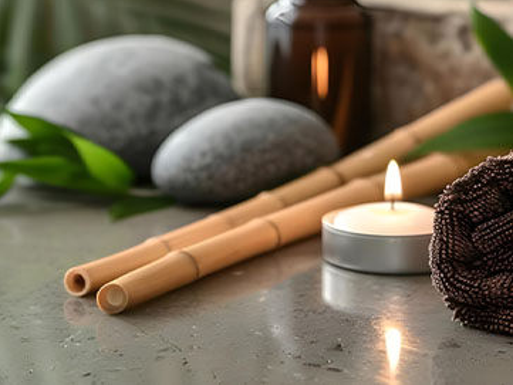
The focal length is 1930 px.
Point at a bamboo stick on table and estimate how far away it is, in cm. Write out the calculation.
Location: (297, 189)
Edges: (67, 287), (510, 91)
Size in the image = sqrt((510 - 67)**2 + (287 - 91)**2) = 484 px
True size ~ 19.9 cm
Depth = focal length * true size / size in the image = 1930 * 19.9 / 484 = 79.4 cm
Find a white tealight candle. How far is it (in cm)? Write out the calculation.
Location: (380, 233)
Edges: (323, 245), (432, 222)
Size in the image = sqrt((432 - 323)**2 + (245 - 222)**2) = 111 px
True size ~ 4.1 cm
Depth = focal length * true size / size in the image = 1930 * 4.1 / 111 = 71.3 cm
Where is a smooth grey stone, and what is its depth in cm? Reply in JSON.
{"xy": [118, 94], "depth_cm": 85.1}
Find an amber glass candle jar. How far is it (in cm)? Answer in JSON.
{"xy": [321, 51], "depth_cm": 87.1}
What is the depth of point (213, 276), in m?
0.71
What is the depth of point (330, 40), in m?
0.87
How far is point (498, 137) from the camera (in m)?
0.78
